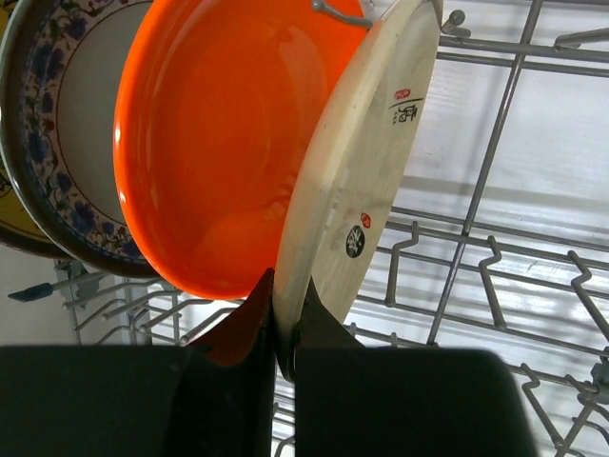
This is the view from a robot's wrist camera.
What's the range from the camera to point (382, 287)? around 27.4 centimeters
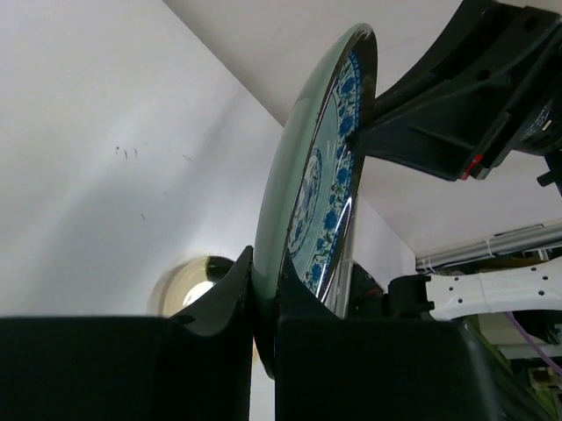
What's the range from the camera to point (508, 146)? around 21.5 centimeters
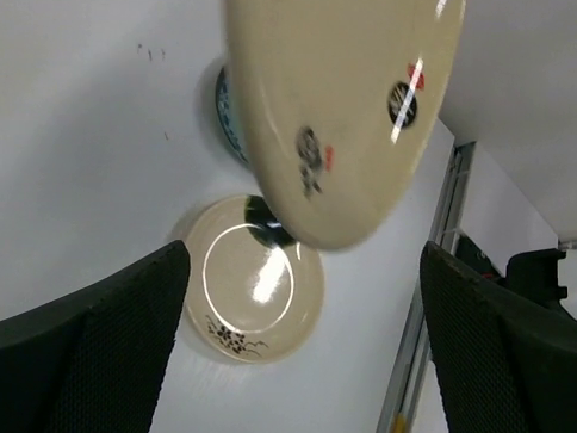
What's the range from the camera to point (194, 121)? around 44.7 centimeters
